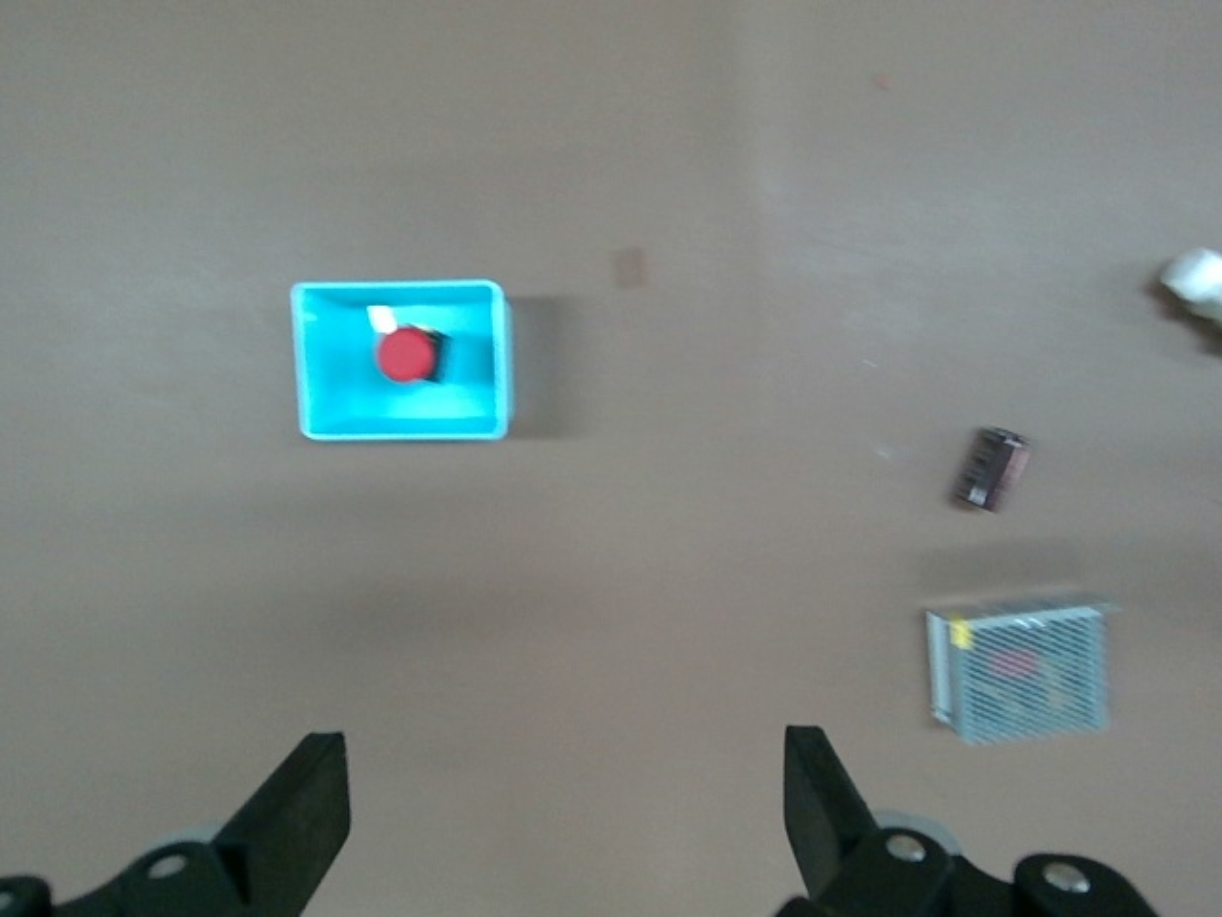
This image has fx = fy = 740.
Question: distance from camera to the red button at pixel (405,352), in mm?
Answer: It's 501 mm away.

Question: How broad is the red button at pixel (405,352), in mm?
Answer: The red button at pixel (405,352): about 40 mm.

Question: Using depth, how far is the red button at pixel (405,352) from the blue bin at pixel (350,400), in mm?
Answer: It's about 105 mm.

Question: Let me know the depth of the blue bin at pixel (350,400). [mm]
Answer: 580 mm.

